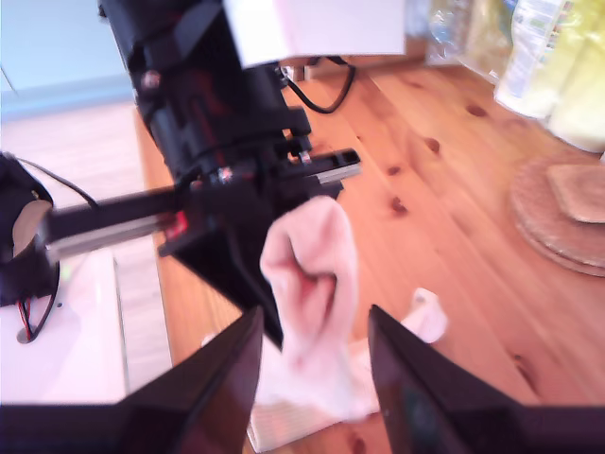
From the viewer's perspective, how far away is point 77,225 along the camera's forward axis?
0.15 meters

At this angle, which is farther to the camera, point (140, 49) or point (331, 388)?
point (331, 388)

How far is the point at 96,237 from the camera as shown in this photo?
0.511 ft

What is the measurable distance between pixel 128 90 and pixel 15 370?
184.3 cm

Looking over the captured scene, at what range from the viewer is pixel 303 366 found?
0.20 meters

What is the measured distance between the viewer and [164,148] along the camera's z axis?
0.612 ft

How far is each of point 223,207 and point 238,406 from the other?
8.1 cm

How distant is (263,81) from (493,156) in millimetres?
544

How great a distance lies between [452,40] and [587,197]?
0.41 meters

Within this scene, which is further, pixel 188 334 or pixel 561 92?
pixel 561 92

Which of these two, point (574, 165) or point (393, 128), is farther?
point (393, 128)

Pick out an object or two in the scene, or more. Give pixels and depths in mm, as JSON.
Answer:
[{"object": "hanging sock", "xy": [311, 304], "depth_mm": 176}]

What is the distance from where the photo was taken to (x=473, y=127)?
691mm

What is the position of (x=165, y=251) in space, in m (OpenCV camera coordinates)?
(-0.063, 0.010, 0.187)

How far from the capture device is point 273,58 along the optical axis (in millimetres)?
133

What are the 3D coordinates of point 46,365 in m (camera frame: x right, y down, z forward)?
(-0.240, 0.125, 0.393)

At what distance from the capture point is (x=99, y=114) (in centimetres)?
191.0

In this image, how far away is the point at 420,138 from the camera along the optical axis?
66.8cm
